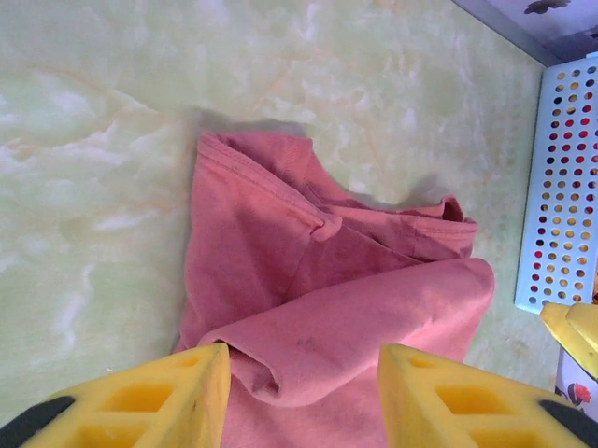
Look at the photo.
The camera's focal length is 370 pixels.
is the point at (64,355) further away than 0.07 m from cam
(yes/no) yes
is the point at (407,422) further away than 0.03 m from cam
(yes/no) yes
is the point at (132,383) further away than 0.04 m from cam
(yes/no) yes
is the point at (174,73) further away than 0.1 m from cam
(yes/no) yes
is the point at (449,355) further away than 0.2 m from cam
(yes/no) yes
